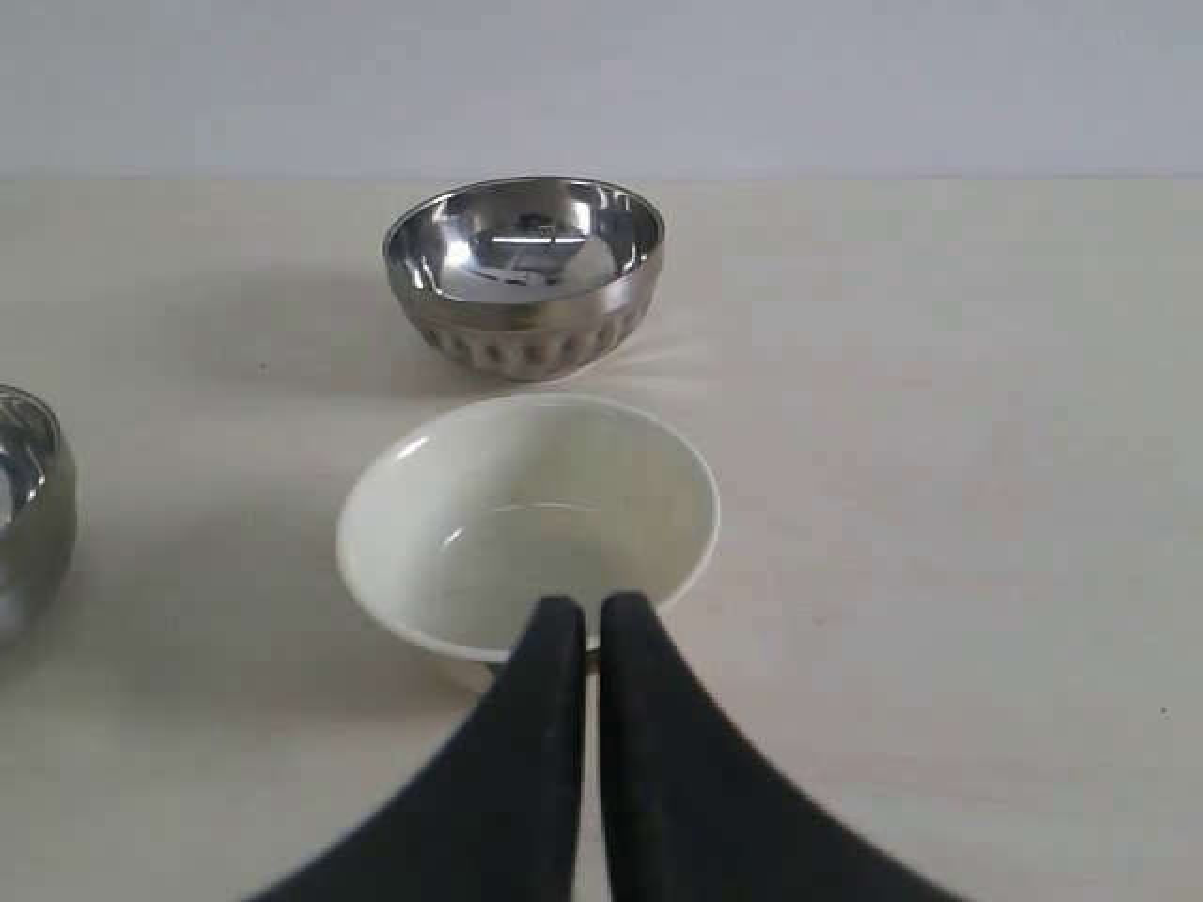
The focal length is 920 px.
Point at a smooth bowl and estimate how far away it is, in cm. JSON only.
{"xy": [29, 508], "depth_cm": 31.4}
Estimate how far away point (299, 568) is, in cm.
36.8
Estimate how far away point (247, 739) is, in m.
0.31
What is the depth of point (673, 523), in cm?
32.9
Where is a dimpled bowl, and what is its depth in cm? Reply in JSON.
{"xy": [523, 275], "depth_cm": 49.4}
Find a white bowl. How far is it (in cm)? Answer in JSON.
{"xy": [529, 519], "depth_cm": 37.8}
